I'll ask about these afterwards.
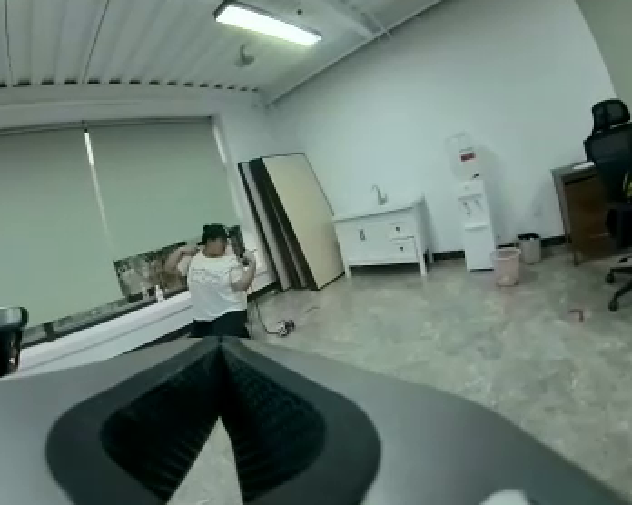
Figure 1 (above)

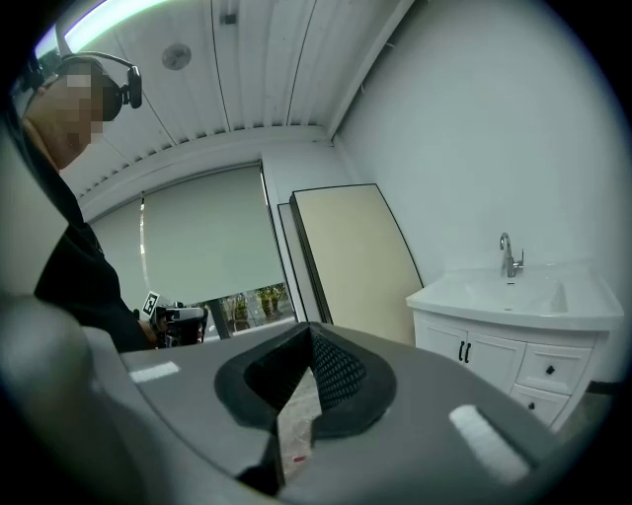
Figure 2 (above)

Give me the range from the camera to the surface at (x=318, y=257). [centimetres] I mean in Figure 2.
Approx. 108 centimetres.
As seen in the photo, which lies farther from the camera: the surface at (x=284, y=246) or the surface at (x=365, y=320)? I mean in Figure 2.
The surface at (x=284, y=246).
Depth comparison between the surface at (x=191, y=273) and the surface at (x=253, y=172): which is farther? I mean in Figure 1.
The surface at (x=253, y=172).
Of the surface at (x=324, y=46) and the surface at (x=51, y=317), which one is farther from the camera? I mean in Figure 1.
The surface at (x=324, y=46).
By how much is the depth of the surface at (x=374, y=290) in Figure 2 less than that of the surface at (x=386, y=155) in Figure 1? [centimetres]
233 centimetres.
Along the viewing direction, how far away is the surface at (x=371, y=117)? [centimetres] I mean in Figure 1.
Approx. 331 centimetres.
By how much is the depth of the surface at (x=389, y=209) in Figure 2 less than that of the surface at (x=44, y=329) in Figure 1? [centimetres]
45 centimetres.
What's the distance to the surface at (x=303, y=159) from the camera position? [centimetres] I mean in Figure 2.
Approx. 172 centimetres.
